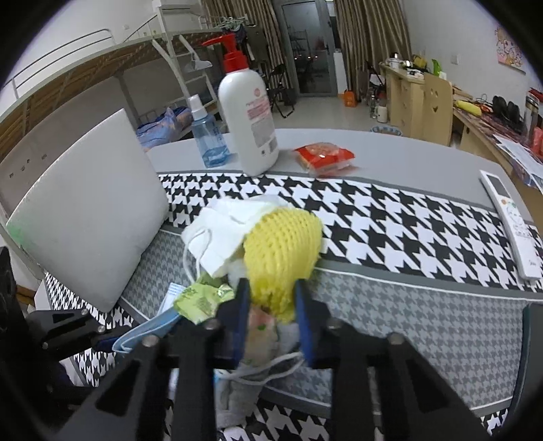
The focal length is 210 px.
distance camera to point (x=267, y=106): 24.5cm
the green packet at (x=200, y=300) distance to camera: 12.7cm
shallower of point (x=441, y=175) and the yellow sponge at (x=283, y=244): the yellow sponge at (x=283, y=244)
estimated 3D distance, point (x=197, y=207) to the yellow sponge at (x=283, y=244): 18.3cm
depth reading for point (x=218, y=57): 273.1cm
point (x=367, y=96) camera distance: 234.9cm
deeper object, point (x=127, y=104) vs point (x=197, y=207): point (x=127, y=104)
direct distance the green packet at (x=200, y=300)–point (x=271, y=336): 5.2cm
